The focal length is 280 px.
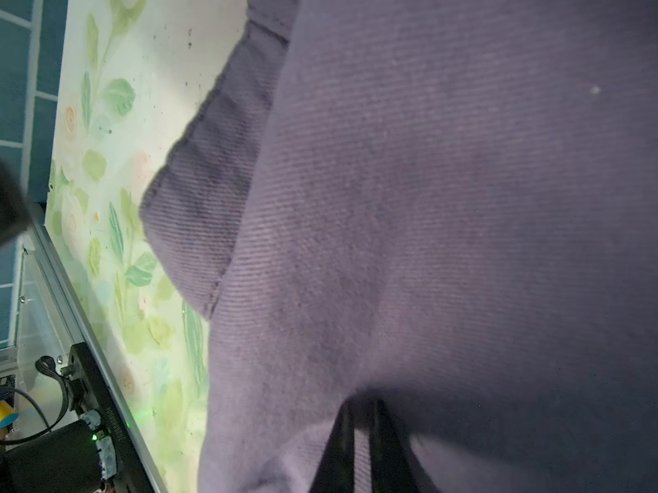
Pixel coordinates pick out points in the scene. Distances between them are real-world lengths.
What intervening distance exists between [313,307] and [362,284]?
0.054 feet

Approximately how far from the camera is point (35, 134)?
0.361m

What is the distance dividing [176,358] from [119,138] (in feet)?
0.549

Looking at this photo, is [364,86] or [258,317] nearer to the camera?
[364,86]

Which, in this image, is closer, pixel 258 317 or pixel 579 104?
pixel 579 104

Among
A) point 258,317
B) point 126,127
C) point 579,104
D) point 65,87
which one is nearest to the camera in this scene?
point 579,104

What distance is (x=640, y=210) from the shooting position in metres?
0.051

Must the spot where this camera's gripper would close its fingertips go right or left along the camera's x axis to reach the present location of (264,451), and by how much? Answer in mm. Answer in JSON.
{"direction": "left", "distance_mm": 32}

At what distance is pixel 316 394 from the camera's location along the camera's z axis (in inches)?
3.61

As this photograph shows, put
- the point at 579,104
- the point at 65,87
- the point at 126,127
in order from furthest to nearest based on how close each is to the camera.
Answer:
the point at 65,87
the point at 126,127
the point at 579,104

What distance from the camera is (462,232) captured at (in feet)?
0.218

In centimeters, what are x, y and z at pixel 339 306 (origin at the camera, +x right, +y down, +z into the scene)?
(0.4, 1.8, 8.5)

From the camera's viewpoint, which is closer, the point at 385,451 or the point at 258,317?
the point at 385,451

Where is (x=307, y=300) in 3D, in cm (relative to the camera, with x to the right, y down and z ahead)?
(-0.6, 1.6, 8.5)

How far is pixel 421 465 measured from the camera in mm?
86

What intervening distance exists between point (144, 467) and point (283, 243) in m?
0.295

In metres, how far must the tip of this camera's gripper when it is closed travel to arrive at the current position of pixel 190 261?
0.071

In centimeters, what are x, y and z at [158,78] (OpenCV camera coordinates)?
(-11.0, -10.3, 19.8)

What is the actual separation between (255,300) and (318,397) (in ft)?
0.122

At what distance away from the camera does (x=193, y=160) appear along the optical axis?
9.2cm

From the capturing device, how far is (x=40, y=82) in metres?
0.336

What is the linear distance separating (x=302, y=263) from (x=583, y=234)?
6.9cm

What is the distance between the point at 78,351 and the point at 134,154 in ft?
0.694

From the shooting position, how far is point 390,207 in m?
0.071

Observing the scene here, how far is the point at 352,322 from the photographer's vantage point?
86 mm

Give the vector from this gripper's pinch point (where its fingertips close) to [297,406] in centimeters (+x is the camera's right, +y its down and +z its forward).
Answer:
(-1.9, -0.2, 0.1)

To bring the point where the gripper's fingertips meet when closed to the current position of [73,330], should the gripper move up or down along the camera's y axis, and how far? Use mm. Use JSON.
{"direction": "down", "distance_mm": 34}
